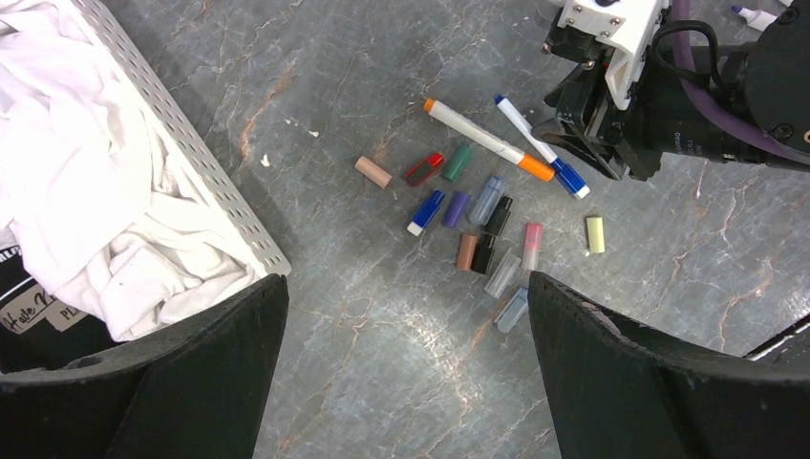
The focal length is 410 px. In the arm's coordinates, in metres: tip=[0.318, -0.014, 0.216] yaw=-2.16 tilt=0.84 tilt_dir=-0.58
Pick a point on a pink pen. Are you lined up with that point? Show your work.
Pink pen: pixel (532, 227)
Going straight down, the gripper lands at: (410, 241)
Error right in the picture ≈ 0.105 m
Error up in the picture ≈ 0.012 m
Picture right, in the arm's axes = (cos(yaw), sin(yaw)) = (cos(-2.16), sin(-2.16)) = (-0.556, -0.831)
Picture up, in the arm's axes = (-sin(yaw), cos(yaw)) = (0.831, -0.556)
Move = error right * picture right + error up * picture up = 0.105 * (-0.556, -0.831) + 0.012 * (0.831, -0.556) = (-0.048, -0.094) m
Target = tip + move = (0.318, -0.014) + (-0.048, -0.094) = (0.270, -0.108) m
Length of the move = sqrt((-0.048)^2 + (-0.094)^2) = 0.106 m
Lined up (within 0.02 m)? 0.106 >= 0.02, so no
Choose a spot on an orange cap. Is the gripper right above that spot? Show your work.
Orange cap: pixel (530, 164)
Going straight down, the gripper lands at: (410, 241)
Error right in the picture ≈ 0.101 m
Error up in the picture ≈ 0.064 m
Picture right, in the arm's axes = (cos(yaw), sin(yaw)) = (cos(-2.16), sin(-2.16)) = (-0.556, -0.831)
Picture up, in the arm's axes = (-sin(yaw), cos(yaw)) = (0.831, -0.556)
Move = error right * picture right + error up * picture up = 0.101 * (-0.556, -0.831) + 0.064 * (0.831, -0.556) = (-0.003, -0.120) m
Target = tip + move = (0.318, -0.014) + (-0.003, -0.120) = (0.315, -0.134) m
Length of the move = sqrt((-0.003)^2 + (-0.120)^2) = 0.120 m
Lined up (within 0.02 m)? 0.120 >= 0.02, so no
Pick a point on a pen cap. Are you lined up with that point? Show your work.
Pen cap: pixel (510, 262)
Going straight down, the gripper lands at: (410, 241)
Error right in the picture ≈ 0.087 m
Error up in the picture ≈ -0.018 m
Picture right, in the arm's axes = (cos(yaw), sin(yaw)) = (cos(-2.16), sin(-2.16)) = (-0.556, -0.831)
Picture up, in the arm's axes = (-sin(yaw), cos(yaw)) = (0.831, -0.556)
Move = error right * picture right + error up * picture up = 0.087 * (-0.556, -0.831) + (-0.018) * (0.831, -0.556) = (-0.063, -0.062) m
Target = tip + move = (0.318, -0.014) + (-0.063, -0.062) = (0.255, -0.076) m
Length of the move = sqrt((-0.063)^2 + (-0.062)^2) = 0.088 m
Lined up (within 0.02 m)? 0.088 >= 0.02, so no
